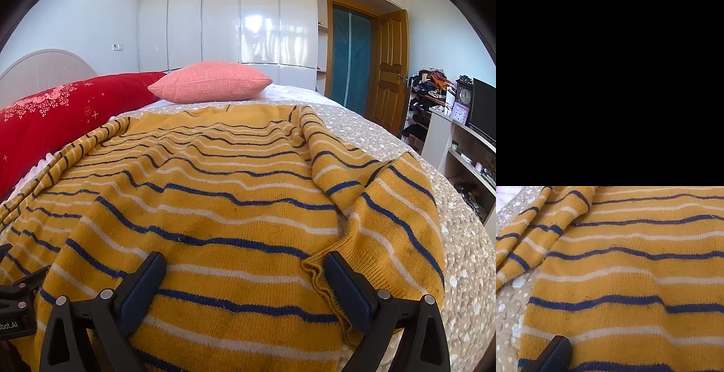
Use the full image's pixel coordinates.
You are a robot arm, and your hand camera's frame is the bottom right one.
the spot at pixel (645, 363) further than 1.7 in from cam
yes
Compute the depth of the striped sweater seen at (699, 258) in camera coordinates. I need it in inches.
approximately 5.0 in
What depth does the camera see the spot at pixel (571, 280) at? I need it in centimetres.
approximately 14.1 cm
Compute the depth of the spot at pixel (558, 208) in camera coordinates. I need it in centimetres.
approximately 19.9 cm
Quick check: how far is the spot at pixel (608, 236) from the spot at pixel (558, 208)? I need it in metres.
approximately 0.074 m
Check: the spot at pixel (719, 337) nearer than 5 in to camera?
yes
